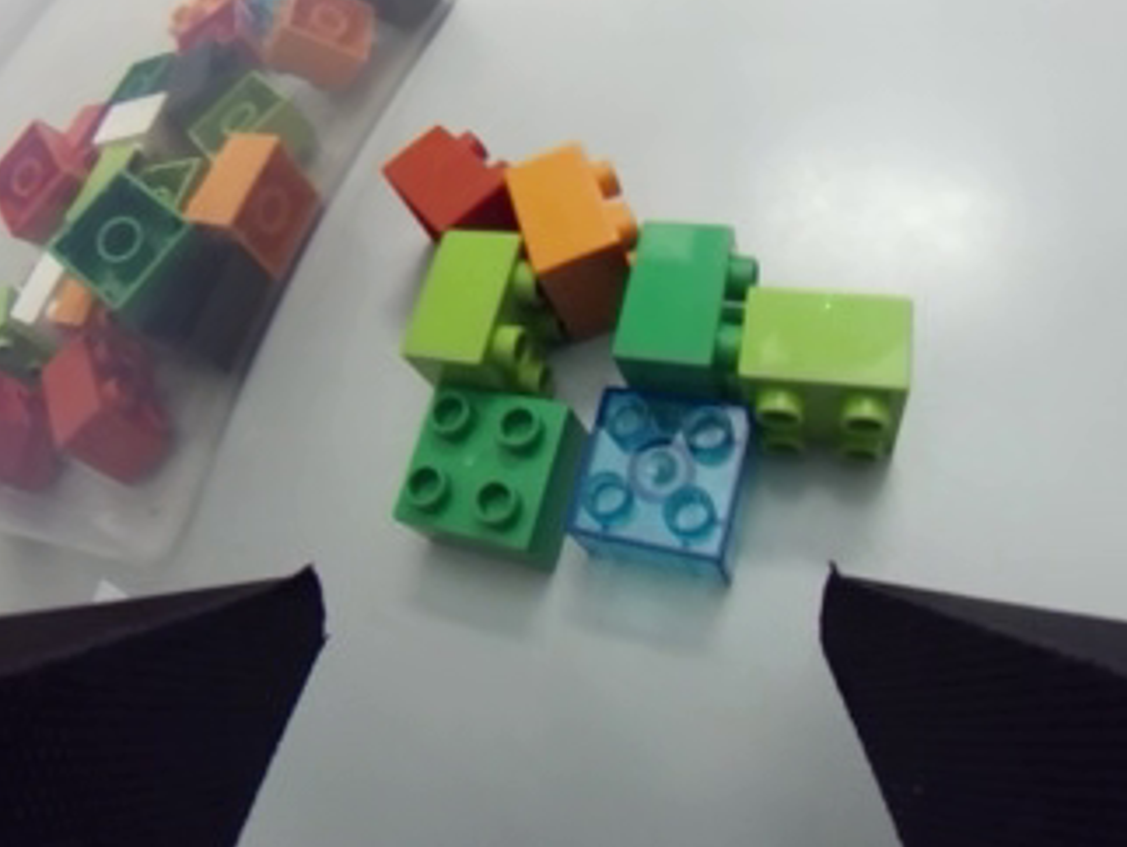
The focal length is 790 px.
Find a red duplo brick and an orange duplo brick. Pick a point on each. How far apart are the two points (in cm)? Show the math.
Red duplo brick: pixel (449, 183), depth: about 18.0 cm
Orange duplo brick: pixel (575, 222), depth: about 16.5 cm
Difference across the image: about 3.2 cm
Depth difference = 18.0 - 16.5 = 1.5 cm
Straight-line distance = sqrt(difference across the image^2 + depth difference^2) = sqrt(3.2^2 + 1.5^2) = 3.5 cm
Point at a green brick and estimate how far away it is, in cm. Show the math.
Position in the image: (488, 481)
Edges: (473, 545), (514, 397)
Apparent span = sqrt((514 - 473)^2 + (545 - 397)^2) = 154 px
Physical span: about 3.1 cm
Depth = focal length * physical span / apparent span = 790 * 3.1 / 154 = 15.9 cm
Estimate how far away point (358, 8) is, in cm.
21.7
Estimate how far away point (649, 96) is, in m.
0.22
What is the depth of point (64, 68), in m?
0.13
